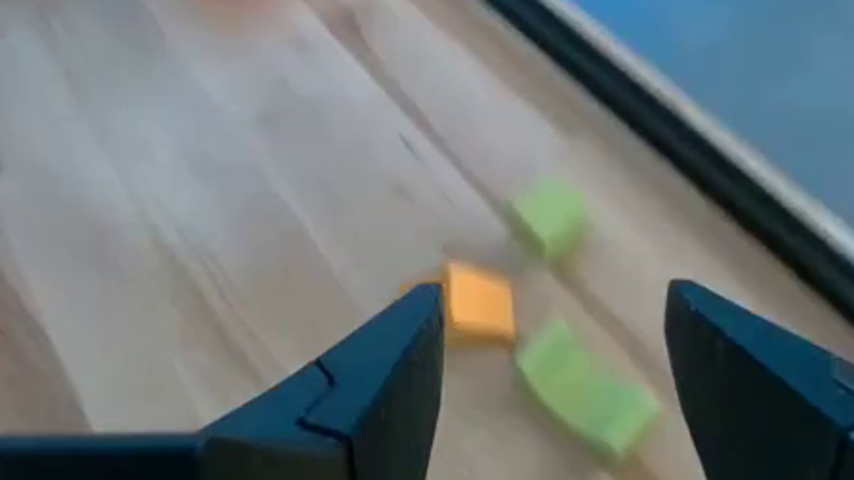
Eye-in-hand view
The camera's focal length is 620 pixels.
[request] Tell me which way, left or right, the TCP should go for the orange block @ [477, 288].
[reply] left
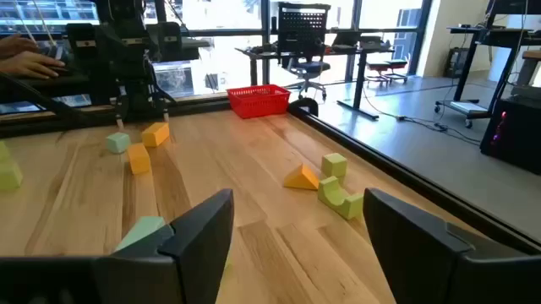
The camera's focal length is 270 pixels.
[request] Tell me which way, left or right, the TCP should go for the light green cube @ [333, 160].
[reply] right
